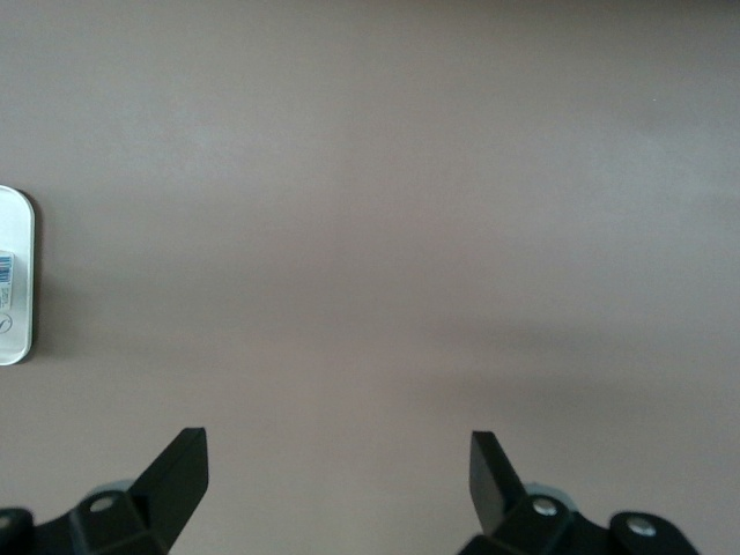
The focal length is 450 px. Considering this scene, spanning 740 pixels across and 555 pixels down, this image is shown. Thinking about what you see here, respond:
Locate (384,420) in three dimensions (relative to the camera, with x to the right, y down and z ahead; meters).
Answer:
(0.015, 0.181, 0.574)

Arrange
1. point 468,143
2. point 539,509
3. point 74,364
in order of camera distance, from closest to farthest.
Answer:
1. point 539,509
2. point 468,143
3. point 74,364

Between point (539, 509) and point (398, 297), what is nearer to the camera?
point (539, 509)

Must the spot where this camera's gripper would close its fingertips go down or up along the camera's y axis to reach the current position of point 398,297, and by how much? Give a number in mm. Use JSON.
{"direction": "up", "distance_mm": 37}

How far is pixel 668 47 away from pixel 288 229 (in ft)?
1.607

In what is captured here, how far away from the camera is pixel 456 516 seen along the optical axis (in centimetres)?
59.3

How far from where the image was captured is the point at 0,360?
55.2 cm

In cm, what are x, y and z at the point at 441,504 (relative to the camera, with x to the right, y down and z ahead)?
(9.0, 29.9, 59.1)

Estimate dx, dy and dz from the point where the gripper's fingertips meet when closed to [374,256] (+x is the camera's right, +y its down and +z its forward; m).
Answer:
(0.012, -0.088, 0.380)

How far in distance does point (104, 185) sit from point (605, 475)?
0.731 meters

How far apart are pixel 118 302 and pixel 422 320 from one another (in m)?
0.378

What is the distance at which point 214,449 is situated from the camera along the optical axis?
0.579 meters

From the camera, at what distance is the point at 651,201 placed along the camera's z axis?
0.536 m

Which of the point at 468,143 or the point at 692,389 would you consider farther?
the point at 692,389

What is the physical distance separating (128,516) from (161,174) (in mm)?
502

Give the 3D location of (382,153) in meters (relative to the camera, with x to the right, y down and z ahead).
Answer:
(0.011, -0.149, 0.527)

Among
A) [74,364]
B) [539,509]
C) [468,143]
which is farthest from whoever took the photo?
[74,364]

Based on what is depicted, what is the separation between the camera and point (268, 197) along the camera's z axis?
53.4cm

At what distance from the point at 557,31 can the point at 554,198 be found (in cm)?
18.9

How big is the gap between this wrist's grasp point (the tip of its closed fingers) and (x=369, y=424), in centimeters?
43.0

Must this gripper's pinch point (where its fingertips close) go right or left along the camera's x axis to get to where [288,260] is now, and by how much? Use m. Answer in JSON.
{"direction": "left", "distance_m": 0.092}

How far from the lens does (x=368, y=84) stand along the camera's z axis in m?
0.516

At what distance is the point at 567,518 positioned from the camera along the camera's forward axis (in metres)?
0.101

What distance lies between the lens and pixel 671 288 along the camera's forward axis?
55.1 centimetres

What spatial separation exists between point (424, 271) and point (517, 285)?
0.116 metres

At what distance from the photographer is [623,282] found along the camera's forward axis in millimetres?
550
